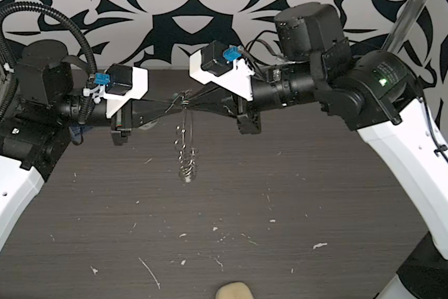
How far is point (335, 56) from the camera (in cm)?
45.9
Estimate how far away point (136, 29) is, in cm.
116.1
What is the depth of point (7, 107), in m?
0.53
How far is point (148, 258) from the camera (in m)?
0.87
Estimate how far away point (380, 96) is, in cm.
41.4
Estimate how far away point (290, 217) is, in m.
0.93
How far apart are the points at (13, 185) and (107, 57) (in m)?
0.82
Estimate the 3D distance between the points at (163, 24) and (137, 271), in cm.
66.2
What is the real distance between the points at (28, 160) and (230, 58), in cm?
26.9
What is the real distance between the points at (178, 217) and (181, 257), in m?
0.09
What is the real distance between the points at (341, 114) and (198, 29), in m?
0.78
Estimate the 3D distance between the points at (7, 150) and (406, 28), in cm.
110.9
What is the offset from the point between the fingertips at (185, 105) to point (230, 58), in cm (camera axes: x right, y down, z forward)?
4.8, -5.4, -12.0
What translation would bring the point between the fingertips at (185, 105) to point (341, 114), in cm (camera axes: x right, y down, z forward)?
16.7, 1.2, -14.5
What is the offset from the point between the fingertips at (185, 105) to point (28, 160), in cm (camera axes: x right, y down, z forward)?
-19.2, 6.7, -10.5
